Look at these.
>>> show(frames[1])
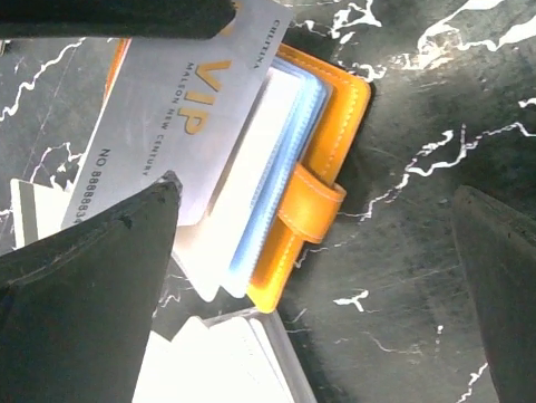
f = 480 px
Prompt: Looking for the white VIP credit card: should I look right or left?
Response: left

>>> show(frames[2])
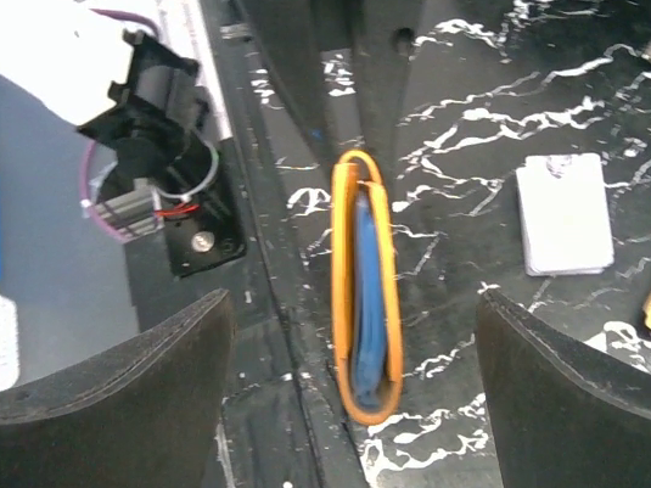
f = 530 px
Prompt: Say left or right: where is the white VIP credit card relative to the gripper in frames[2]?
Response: right

